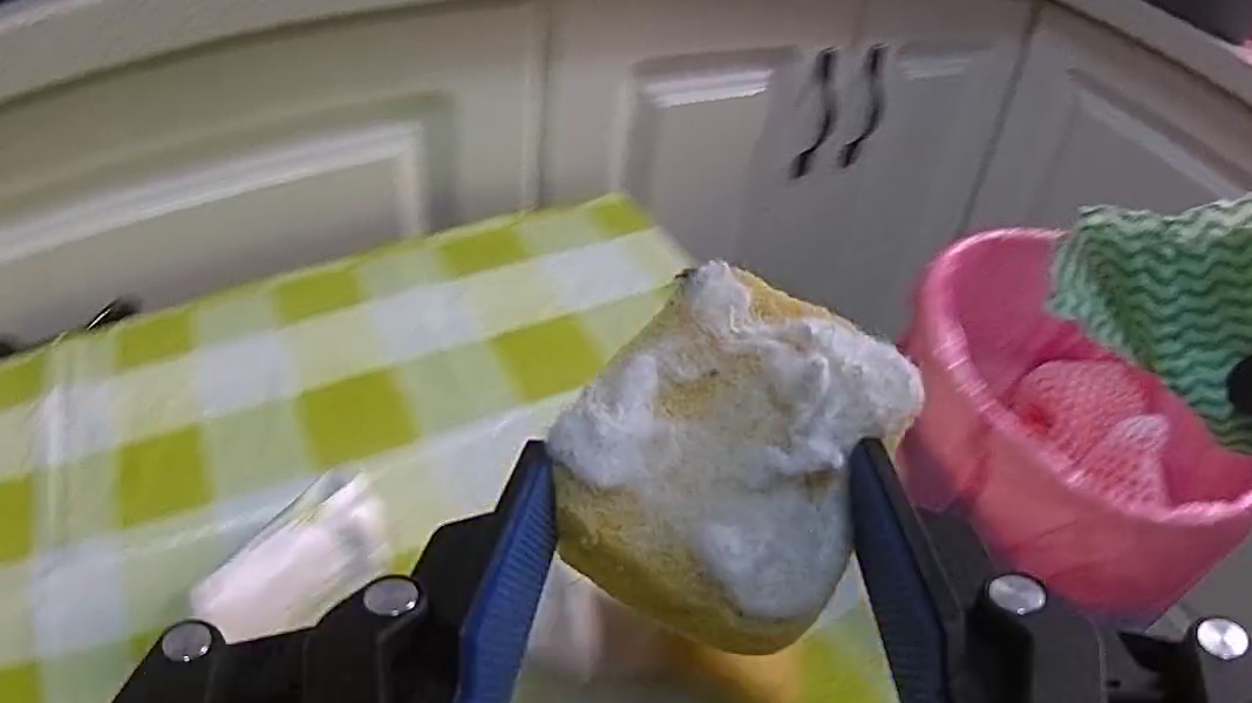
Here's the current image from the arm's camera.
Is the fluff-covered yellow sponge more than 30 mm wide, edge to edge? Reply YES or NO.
YES.
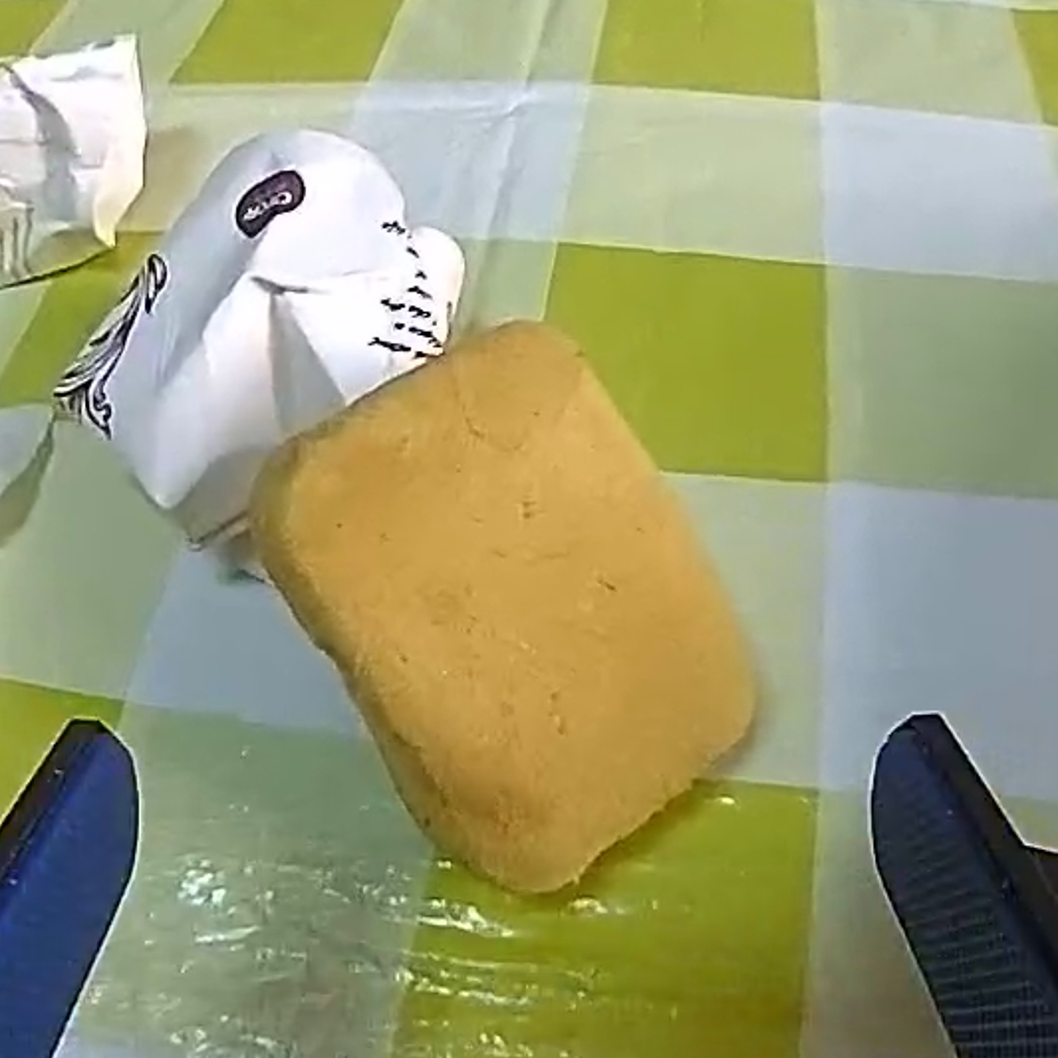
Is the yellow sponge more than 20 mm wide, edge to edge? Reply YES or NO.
YES.
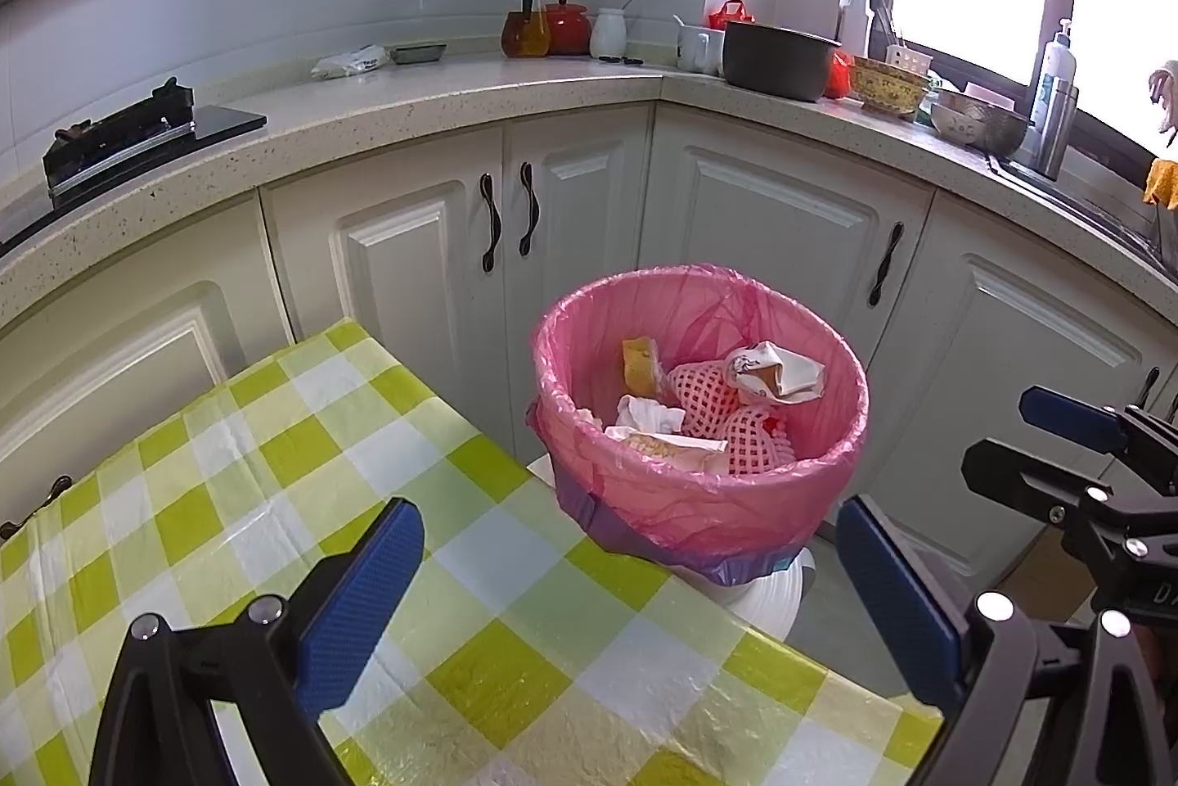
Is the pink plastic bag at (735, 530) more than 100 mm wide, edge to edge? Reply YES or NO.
YES.
